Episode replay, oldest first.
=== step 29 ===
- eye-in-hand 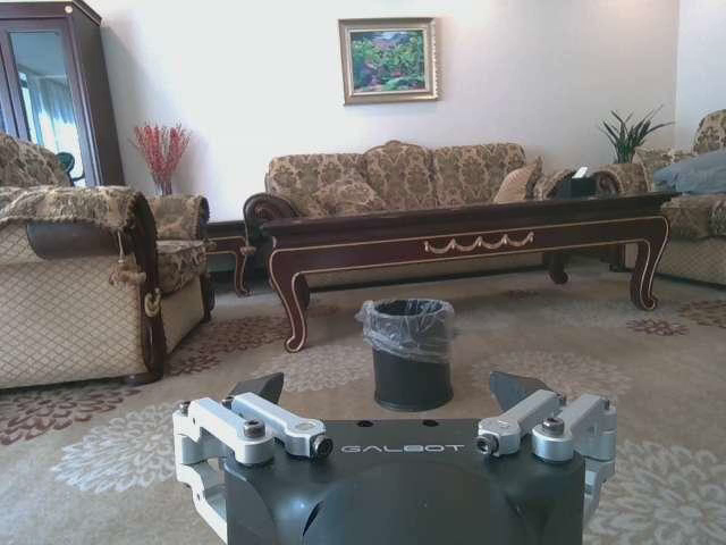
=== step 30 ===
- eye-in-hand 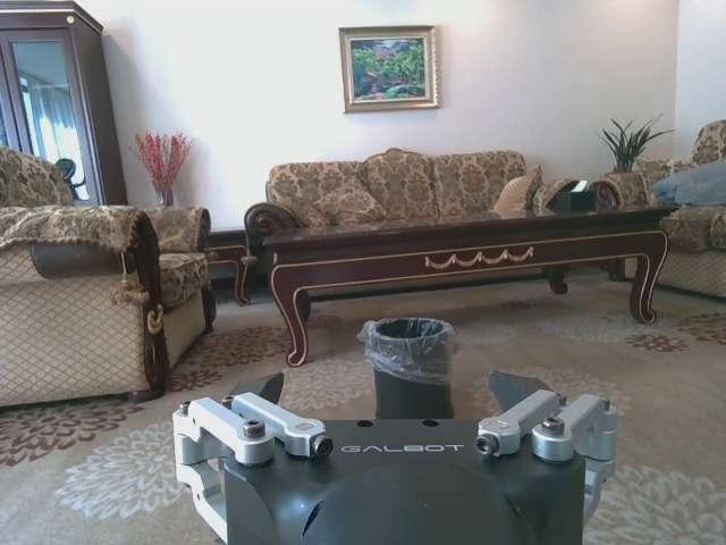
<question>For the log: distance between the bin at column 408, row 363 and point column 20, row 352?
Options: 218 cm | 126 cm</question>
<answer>126 cm</answer>
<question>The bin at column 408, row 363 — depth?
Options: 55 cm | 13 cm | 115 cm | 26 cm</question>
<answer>115 cm</answer>
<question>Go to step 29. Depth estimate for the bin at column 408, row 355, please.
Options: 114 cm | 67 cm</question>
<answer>114 cm</answer>
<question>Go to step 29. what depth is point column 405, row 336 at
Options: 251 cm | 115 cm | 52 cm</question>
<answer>115 cm</answer>
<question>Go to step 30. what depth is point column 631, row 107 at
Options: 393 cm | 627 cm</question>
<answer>393 cm</answer>
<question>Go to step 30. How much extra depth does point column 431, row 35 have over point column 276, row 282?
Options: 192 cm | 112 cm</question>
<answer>192 cm</answer>
